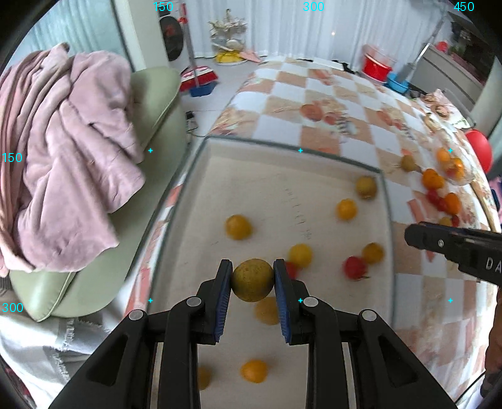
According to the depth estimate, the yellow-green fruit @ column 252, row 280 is 108 millimetres from the camera.
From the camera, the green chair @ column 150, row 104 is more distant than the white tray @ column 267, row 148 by 295 millimetres.
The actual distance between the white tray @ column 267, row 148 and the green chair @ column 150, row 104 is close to 540 millimetres.
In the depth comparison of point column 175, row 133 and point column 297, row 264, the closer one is point column 297, row 264.
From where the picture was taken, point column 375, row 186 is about 192 millimetres away.
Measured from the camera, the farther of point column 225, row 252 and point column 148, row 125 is point column 148, row 125.
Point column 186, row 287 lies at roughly 162 millimetres from the camera.
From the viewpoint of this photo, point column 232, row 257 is 175 millimetres away.
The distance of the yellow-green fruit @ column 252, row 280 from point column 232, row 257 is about 70 millimetres.
